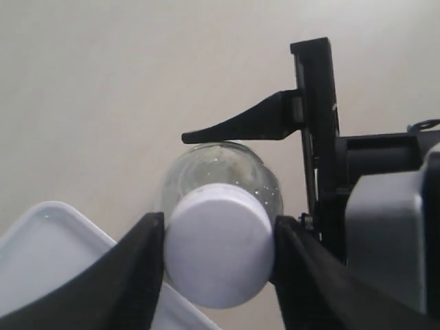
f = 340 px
What distance is point (152, 307) from the camera at?
(A) 6 cm (B) 3 cm
(A) 6 cm
What distance is point (182, 49) from the camera at?
(A) 79 cm (B) 37 cm
(B) 37 cm
What distance is point (218, 194) from the camera at?
(A) 5 cm (B) 11 cm (C) 3 cm (D) 1 cm
(B) 11 cm
What distance is point (59, 315) from the camera at?
(A) 1 cm (B) 3 cm (C) 6 cm
(C) 6 cm
What distance is point (139, 253) from the camera at?
(A) 17 cm (B) 8 cm
(B) 8 cm
What distance is point (337, 76) from the camera at?
(A) 38 cm (B) 22 cm
(A) 38 cm
